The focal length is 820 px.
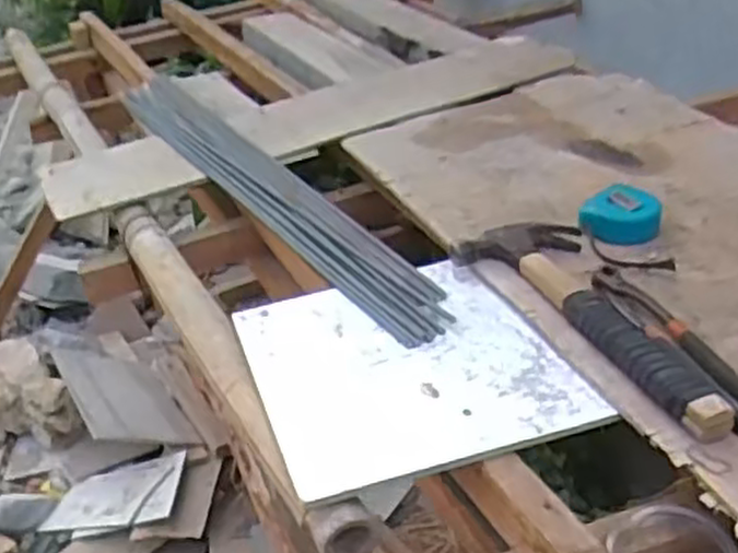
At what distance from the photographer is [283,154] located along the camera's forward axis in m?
1.198

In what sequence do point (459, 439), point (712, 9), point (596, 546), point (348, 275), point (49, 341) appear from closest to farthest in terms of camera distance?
point (596, 546) → point (459, 439) → point (348, 275) → point (712, 9) → point (49, 341)

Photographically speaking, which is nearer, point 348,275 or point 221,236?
point 348,275

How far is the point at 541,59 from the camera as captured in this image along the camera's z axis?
55.63 inches

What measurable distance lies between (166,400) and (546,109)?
4.202ft

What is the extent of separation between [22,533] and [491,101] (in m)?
1.422

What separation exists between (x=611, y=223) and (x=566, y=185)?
0.149m

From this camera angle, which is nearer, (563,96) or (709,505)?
(709,505)

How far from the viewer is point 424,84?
134.0cm

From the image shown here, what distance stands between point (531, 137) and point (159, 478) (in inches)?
44.88

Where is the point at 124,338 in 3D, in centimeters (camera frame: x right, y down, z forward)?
(-72.4, 18.3, 239.0)

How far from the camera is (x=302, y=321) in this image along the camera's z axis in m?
0.831

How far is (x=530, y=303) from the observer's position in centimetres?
79.9

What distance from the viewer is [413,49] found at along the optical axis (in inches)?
62.91

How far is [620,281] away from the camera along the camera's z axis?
79.1cm

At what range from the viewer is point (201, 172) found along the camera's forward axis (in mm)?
1152

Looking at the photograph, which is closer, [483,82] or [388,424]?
[388,424]

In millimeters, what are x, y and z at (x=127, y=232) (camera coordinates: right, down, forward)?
(-318, -58, 1063)

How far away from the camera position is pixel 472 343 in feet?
2.558

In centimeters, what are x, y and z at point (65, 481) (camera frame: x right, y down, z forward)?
(-74.4, 50.2, 197.2)

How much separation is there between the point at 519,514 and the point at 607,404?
13.2cm

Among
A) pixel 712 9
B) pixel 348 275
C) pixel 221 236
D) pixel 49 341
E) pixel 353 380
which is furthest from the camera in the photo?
pixel 49 341

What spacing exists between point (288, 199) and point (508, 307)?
353mm
